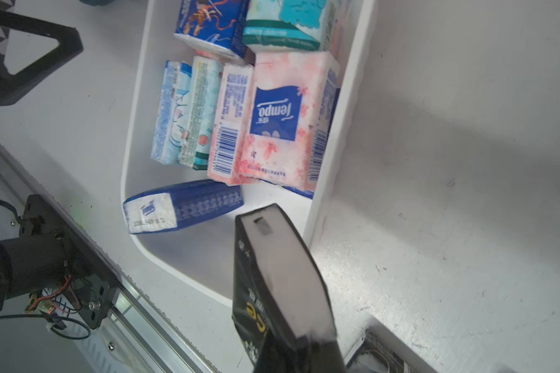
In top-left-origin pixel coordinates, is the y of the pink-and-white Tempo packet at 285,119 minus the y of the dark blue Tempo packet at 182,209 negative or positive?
Negative
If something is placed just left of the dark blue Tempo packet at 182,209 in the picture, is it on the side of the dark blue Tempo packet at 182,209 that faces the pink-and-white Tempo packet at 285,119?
No
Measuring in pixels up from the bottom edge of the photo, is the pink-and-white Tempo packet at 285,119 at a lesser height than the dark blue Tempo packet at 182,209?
No
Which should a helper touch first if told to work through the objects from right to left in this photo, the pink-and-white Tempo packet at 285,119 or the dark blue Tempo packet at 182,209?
The pink-and-white Tempo packet
